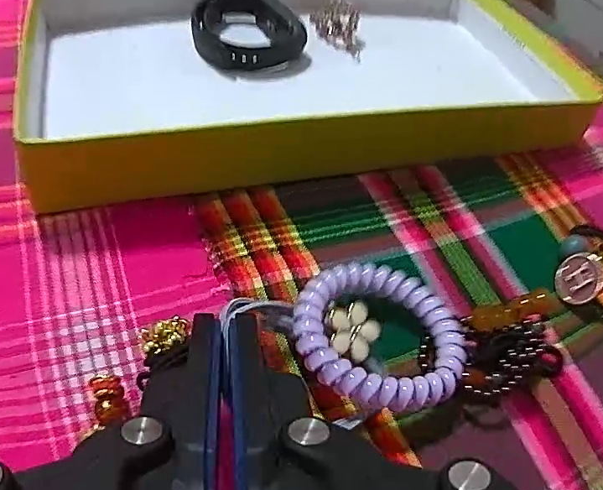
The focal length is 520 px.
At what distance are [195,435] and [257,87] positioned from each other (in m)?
0.188

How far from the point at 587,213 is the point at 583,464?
0.420 feet

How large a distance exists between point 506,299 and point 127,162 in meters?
0.147

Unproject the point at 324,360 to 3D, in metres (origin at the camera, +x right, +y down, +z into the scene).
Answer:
(0.007, 0.031, 0.138)

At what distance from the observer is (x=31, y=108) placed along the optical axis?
177mm

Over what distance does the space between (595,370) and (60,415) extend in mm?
184

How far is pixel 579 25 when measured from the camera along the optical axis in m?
0.801

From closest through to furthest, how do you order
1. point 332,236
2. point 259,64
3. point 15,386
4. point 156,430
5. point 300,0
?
point 156,430
point 15,386
point 332,236
point 259,64
point 300,0

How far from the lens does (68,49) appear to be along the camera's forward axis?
9.32 inches

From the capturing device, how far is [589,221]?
224mm

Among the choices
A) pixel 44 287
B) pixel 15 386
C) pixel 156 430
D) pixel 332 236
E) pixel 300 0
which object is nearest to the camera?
pixel 156 430

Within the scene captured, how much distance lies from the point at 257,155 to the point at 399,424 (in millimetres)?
104

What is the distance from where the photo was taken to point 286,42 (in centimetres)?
24.1

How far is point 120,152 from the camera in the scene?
0.159 meters

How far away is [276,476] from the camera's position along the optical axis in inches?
3.00

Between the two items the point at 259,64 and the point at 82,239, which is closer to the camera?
the point at 82,239

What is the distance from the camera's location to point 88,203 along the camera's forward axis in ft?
0.565

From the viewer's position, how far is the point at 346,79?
25.4 cm

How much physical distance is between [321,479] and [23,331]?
0.110 metres

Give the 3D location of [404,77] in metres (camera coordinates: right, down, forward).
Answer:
(0.058, -0.089, 0.267)

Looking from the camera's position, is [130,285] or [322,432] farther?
[130,285]

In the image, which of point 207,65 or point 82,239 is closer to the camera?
point 82,239

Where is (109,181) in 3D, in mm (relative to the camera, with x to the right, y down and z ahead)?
(-66, -21, 168)
